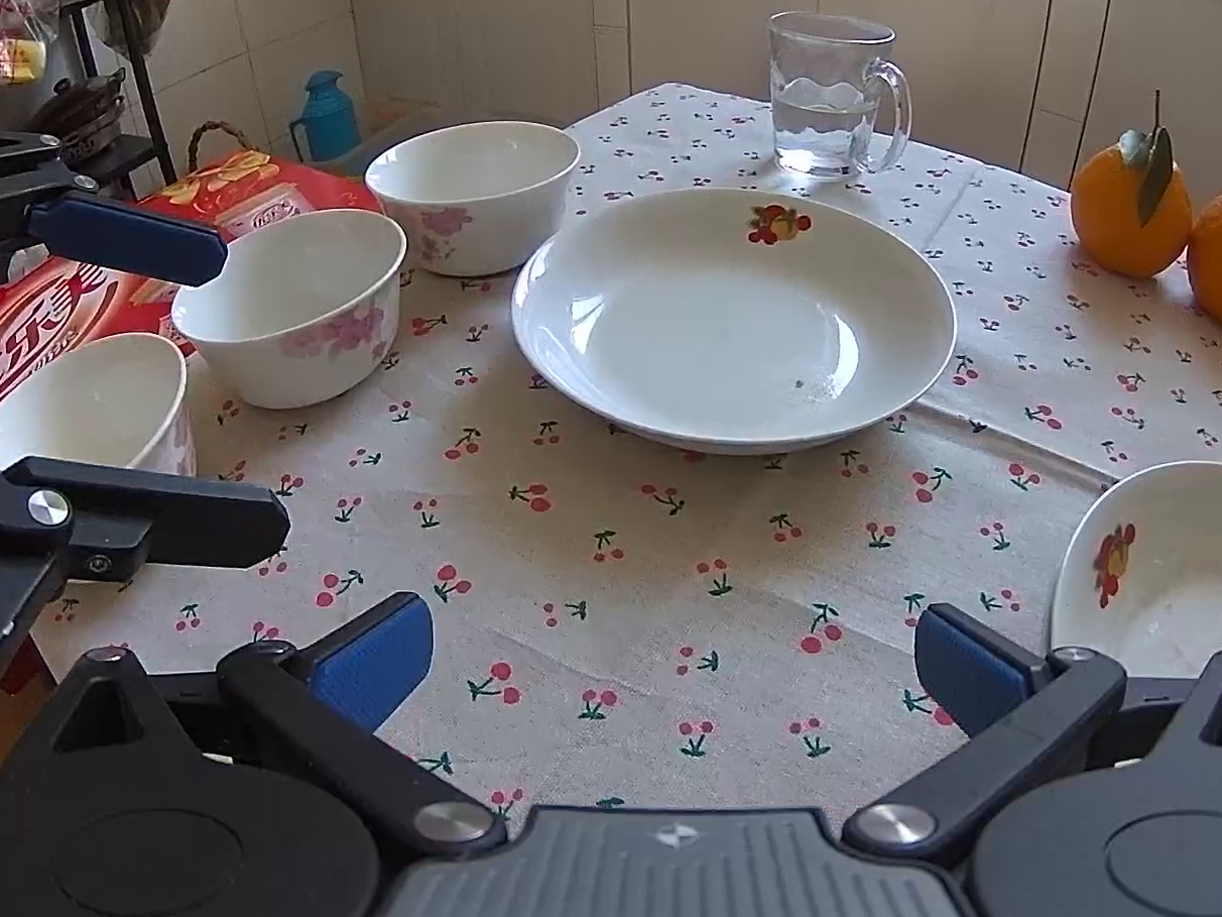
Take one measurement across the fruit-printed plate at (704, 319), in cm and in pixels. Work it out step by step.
Actual span ≈ 17.6 cm
Edges: (514, 289), (951, 354)
Span in pixels = √((951 - 514)² + (354 - 289)²) = 442 px
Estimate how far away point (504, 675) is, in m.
0.210
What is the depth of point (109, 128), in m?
1.023
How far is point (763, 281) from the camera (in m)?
0.359
